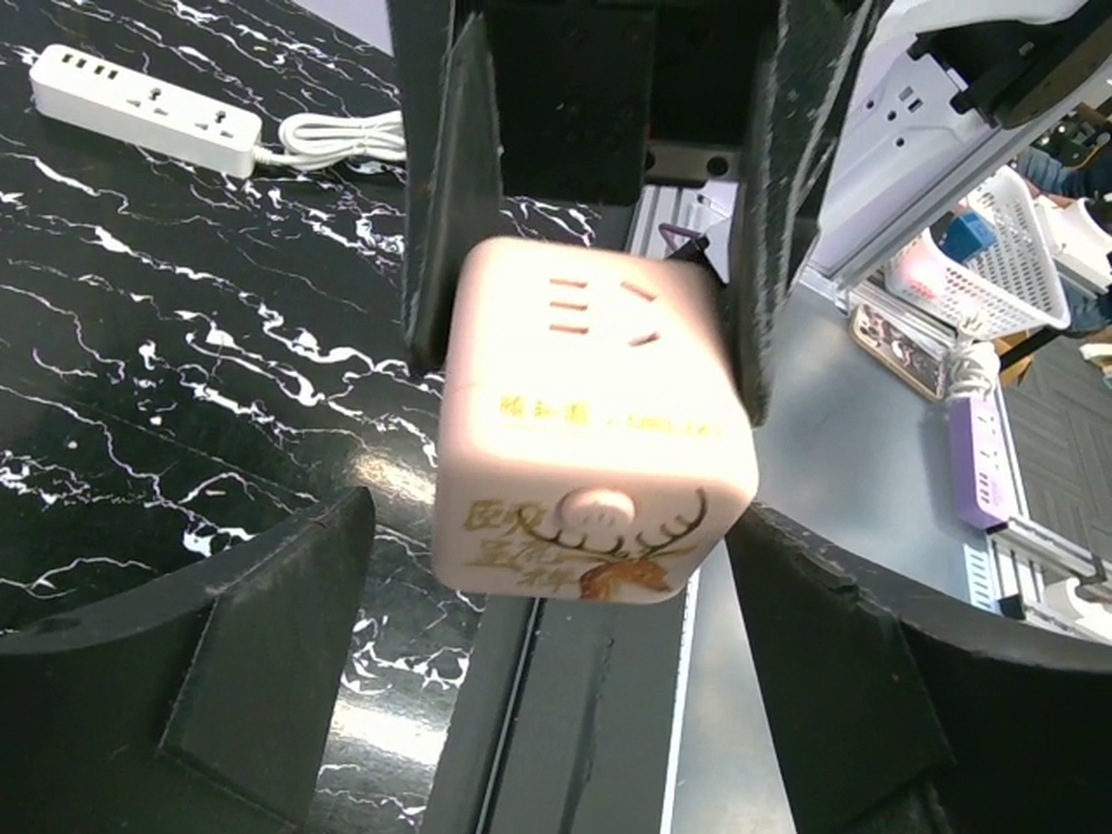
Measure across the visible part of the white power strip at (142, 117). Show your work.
Real span: about 5.4 cm
Edge pixels: (134, 143), (155, 80)
Apparent span = sqrt((155 - 134)^2 + (143 - 80)^2) = 66 px
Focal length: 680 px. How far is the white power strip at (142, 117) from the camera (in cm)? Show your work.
Distance = focal length * real span / apparent span = 680 * 5.4 / 66 = 55.6 cm
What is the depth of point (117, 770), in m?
0.066
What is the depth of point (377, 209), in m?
0.627
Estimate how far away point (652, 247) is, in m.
0.771
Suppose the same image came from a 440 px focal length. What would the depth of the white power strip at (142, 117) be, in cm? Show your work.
Distance = focal length * real span / apparent span = 440 * 5.4 / 66 = 36.0 cm
